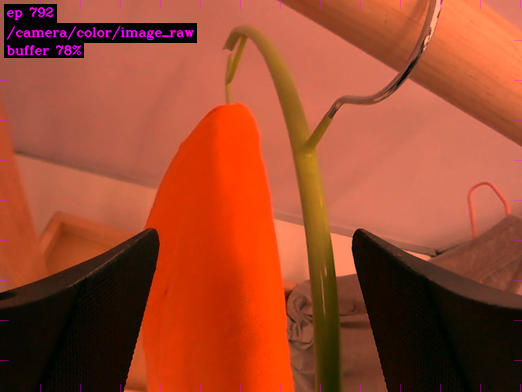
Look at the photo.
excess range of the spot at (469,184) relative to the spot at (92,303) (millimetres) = 594
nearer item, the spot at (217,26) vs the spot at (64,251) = spot at (217,26)
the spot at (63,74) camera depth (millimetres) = 439
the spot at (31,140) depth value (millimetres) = 551
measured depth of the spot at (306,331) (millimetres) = 584
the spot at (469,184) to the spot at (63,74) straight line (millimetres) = 776
